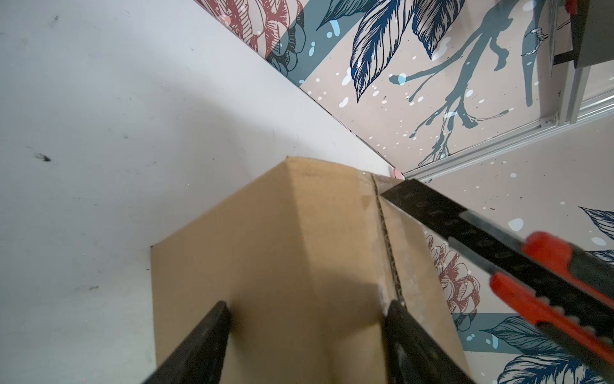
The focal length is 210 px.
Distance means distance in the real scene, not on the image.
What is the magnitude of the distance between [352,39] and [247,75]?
0.217m

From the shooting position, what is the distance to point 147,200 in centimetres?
18.1

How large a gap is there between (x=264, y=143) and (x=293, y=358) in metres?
0.267

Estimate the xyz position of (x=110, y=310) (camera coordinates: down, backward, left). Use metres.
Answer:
(0.078, -0.145, 0.132)

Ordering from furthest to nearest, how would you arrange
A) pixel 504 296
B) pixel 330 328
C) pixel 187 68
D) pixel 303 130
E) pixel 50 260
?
pixel 303 130 → pixel 187 68 → pixel 50 260 → pixel 504 296 → pixel 330 328

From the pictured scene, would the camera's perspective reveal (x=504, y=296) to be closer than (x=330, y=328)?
No

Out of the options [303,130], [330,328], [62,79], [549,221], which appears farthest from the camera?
[549,221]

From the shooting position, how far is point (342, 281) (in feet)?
0.242

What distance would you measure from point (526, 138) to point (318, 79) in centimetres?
63.2

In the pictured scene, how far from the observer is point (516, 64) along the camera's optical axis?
0.461 m

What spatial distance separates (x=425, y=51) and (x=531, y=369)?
72.4cm

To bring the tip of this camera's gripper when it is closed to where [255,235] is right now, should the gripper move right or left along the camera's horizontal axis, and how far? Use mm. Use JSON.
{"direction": "left", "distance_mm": 19}

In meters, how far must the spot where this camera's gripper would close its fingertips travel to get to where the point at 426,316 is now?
0.071

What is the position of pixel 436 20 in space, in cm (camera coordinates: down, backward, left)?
(-27.8, -38.3, -23.4)

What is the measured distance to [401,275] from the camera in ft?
0.350

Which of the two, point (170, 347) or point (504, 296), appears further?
point (170, 347)

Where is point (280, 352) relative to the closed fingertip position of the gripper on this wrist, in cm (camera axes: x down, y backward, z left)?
(0.1, 2.2, 0.8)

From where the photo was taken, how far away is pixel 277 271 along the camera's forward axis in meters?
0.076

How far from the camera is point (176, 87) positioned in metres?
0.233

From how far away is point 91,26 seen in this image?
19.1 cm

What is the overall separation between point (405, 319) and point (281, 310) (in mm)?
46

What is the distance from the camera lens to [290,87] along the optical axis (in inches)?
15.92

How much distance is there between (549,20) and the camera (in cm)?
38.8

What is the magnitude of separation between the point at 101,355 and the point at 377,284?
0.581 ft

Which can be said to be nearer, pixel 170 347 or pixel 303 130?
pixel 170 347

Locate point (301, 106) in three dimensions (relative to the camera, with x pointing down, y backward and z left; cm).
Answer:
(-14.3, -40.9, 0.9)

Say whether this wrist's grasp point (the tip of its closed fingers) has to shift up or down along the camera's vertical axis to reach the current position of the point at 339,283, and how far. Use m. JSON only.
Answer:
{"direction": "up", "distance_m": 0.020}
